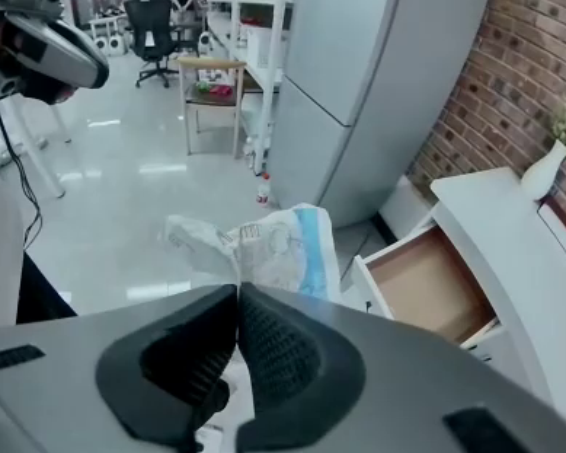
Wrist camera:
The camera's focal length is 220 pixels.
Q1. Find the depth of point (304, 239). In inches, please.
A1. Maybe 6.0 inches.

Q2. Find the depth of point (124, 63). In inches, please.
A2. Maybe 93.5 inches.

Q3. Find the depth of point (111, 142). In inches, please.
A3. Maybe 53.6 inches.

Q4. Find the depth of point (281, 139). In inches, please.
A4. Maybe 45.3 inches.

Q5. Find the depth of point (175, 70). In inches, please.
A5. Maybe 87.5 inches.

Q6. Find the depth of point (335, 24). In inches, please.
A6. Maybe 21.9 inches.

